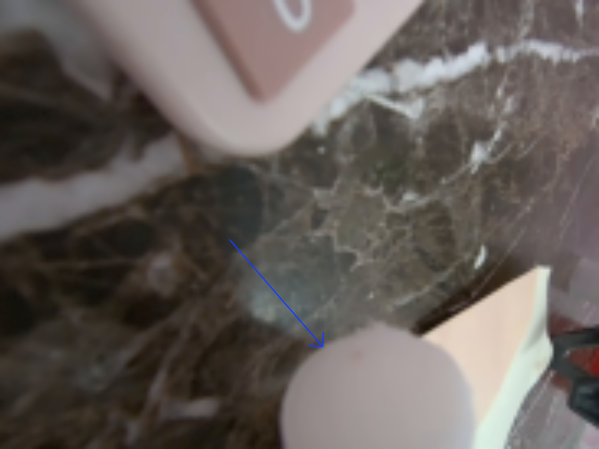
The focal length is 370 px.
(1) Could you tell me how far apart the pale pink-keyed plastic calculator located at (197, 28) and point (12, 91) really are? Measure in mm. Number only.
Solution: 21
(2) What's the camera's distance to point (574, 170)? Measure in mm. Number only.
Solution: 163
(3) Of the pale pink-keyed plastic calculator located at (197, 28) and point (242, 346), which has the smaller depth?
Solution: pale pink-keyed plastic calculator located at (197, 28)
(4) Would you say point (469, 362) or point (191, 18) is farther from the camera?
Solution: point (469, 362)
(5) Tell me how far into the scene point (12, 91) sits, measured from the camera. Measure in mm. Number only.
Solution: 46
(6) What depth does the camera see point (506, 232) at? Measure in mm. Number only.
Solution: 132
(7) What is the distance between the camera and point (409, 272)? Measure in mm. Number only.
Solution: 100
